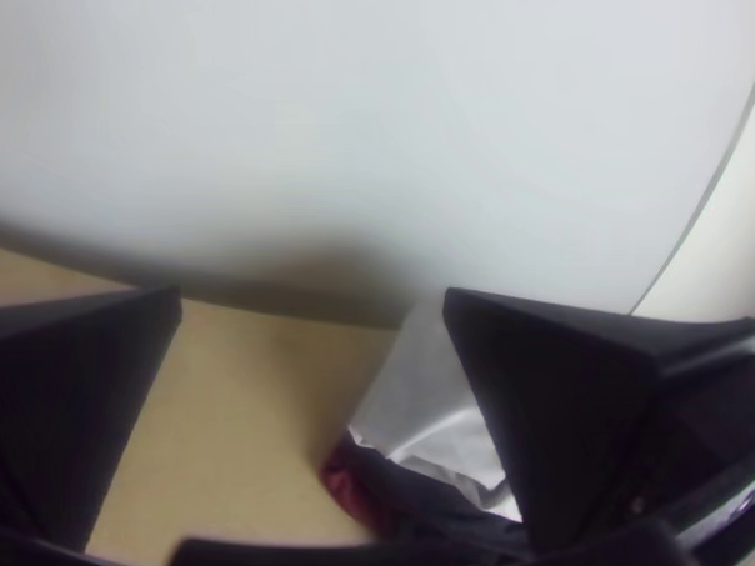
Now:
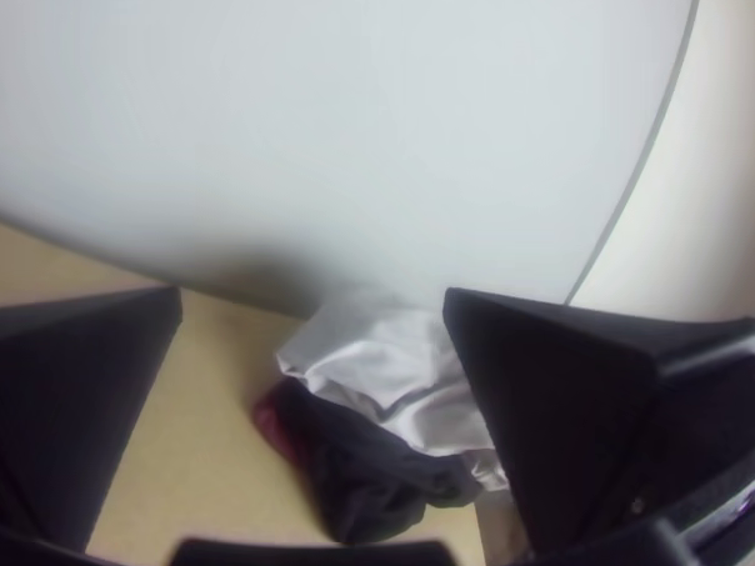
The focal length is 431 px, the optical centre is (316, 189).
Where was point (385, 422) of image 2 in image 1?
[488, 508]
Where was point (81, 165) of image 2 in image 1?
[91, 164]
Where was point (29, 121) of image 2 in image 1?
[23, 123]
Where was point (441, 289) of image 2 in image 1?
[534, 266]
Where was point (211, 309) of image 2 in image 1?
[264, 330]
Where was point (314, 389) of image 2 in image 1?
[398, 458]
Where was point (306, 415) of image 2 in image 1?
[389, 488]
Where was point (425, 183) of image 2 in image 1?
[517, 147]
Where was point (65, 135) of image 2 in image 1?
[65, 133]
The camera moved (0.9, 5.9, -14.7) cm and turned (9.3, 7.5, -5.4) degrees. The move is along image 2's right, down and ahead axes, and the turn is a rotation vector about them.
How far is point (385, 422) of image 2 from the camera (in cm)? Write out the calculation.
Same point in image 1: (488, 508)
Lens distortion: too large to triangulate
Estimated depth ≈ 34.2 cm
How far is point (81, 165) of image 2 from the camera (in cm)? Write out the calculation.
Same point in image 1: (91, 164)
Lens distortion: too large to triangulate
Estimated depth ≈ 65.7 cm
